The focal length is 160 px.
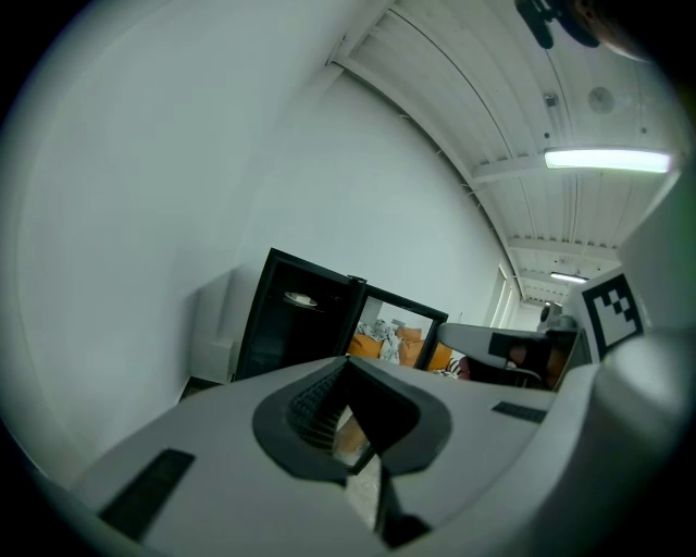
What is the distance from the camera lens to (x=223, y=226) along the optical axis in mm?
767

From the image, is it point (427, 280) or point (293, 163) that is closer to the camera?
point (293, 163)

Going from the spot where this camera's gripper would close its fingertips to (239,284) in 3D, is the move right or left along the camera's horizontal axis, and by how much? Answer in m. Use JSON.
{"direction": "left", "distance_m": 0.634}

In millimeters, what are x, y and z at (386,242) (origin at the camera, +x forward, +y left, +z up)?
(1306, -318, 295)

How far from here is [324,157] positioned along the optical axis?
38.55 inches

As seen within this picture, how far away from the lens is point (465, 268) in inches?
78.80

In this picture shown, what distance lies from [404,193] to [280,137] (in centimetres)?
107.4

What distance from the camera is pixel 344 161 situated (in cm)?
104.8

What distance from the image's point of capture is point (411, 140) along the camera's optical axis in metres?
1.313

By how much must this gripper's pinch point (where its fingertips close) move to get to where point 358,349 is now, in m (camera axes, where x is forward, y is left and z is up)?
(0.935, -0.063, -0.427)

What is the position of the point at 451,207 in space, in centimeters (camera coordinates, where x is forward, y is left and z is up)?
(169.5, -125.1, 85.4)

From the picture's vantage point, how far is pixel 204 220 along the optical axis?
0.709 metres

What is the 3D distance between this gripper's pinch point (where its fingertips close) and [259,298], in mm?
502

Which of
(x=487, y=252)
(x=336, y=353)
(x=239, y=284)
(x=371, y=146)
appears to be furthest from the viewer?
(x=487, y=252)

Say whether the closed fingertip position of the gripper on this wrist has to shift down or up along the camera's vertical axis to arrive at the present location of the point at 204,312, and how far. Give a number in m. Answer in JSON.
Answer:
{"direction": "down", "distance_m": 0.148}

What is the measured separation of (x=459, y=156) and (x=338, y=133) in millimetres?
1489

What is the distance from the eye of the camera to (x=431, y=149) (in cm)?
144.8

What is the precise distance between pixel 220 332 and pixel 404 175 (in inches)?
73.24

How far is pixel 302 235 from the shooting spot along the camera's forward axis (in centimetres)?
99.8

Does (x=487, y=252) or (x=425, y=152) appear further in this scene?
(x=487, y=252)

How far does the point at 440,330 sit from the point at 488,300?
12.244 ft

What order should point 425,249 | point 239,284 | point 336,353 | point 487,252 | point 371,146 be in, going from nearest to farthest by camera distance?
point 336,353 → point 239,284 → point 371,146 → point 425,249 → point 487,252

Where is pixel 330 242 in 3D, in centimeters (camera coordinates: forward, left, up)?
(108.9, 11.9, 24.4)

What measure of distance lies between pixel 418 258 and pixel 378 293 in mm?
1072

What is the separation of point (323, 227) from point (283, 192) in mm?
341

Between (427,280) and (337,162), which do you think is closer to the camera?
(337,162)

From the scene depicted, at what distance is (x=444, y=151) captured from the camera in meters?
1.438
